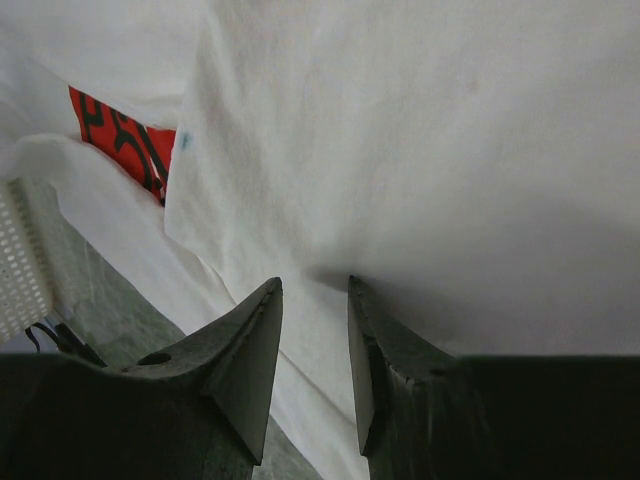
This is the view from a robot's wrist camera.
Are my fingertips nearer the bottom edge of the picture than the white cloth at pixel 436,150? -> Yes.
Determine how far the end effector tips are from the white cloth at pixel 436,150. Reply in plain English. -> The distance separating the white cloth at pixel 436,150 from the fingertips is 68 millimetres.
